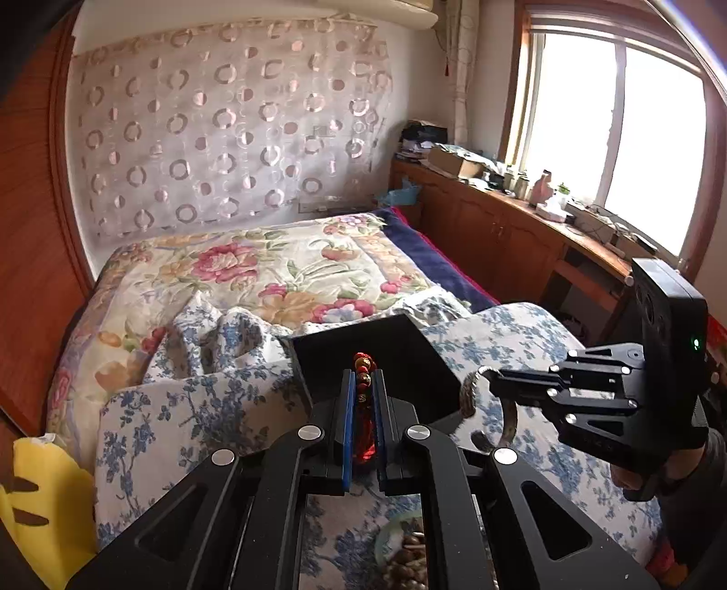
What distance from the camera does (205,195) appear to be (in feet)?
5.113

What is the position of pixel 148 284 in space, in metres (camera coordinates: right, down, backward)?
(-0.777, -0.089, -0.792)

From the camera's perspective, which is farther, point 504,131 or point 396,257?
point 504,131

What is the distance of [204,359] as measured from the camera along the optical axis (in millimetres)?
555

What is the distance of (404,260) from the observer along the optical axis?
110.7cm

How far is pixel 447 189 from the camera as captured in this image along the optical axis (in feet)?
5.318

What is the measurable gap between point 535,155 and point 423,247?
125.7 centimetres

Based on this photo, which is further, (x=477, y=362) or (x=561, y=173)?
(x=561, y=173)

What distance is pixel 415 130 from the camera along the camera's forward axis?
177.9 cm

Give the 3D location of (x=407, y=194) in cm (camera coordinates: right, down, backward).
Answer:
(29.8, -77.2, -176.9)

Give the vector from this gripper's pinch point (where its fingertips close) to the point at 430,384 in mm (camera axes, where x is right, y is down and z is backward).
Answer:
(66, 39, -131)

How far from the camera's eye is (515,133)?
1.451 metres

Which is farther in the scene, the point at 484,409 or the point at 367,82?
the point at 367,82

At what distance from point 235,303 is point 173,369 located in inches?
12.14

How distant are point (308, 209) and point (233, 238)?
0.991m

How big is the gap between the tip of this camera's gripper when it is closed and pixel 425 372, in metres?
0.155

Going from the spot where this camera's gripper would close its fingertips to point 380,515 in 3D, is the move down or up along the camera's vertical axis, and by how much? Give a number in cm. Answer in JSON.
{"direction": "down", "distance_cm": 13.2}

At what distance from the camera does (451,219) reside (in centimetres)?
165.6

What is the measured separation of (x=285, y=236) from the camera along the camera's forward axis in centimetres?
117.3

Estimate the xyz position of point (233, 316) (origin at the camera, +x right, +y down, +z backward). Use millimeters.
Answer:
(-307, 17, -614)

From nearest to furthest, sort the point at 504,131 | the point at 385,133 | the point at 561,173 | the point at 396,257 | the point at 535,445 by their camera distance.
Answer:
the point at 535,445 < the point at 396,257 < the point at 561,173 < the point at 504,131 < the point at 385,133

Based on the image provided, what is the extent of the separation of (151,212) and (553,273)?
7.981ft

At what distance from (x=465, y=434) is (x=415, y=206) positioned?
5.887ft

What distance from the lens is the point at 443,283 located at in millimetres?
998

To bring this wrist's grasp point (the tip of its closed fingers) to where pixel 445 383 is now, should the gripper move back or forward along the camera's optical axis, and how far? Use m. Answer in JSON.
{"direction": "forward", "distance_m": 0.112}

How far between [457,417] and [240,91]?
198.2 centimetres

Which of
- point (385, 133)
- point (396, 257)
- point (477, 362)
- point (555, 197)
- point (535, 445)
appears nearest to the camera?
point (535, 445)
